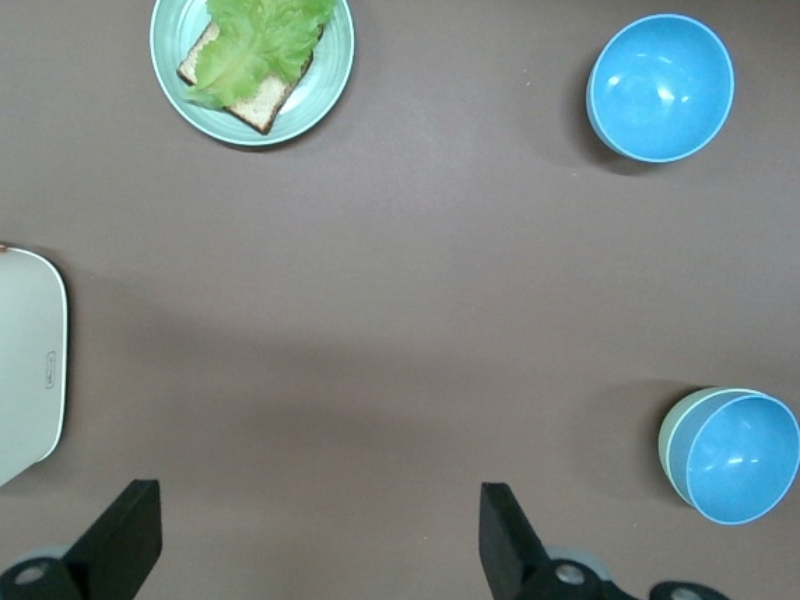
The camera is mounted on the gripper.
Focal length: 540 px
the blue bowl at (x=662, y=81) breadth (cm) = 13.4
